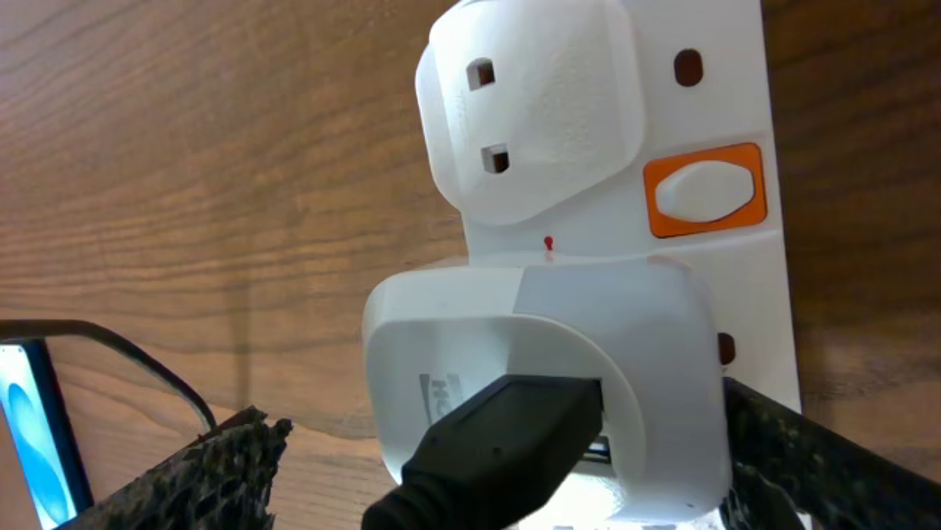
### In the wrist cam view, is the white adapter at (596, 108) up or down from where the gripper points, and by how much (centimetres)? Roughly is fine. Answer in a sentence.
Looking through the wrist camera, the vertical separation between the gripper's forward line and the white adapter at (596, 108) is 6cm up.

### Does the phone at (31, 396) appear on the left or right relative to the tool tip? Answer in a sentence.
With respect to the fingers, the phone at (31, 396) is located on the left.

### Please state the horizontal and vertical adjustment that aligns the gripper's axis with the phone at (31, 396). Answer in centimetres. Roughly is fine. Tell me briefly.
Shift 28cm left and 13cm down.

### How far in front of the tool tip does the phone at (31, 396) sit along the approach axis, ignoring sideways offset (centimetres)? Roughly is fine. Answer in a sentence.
The axial distance from the jaws to the phone at (31, 396) is 16cm.

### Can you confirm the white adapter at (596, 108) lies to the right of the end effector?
Yes

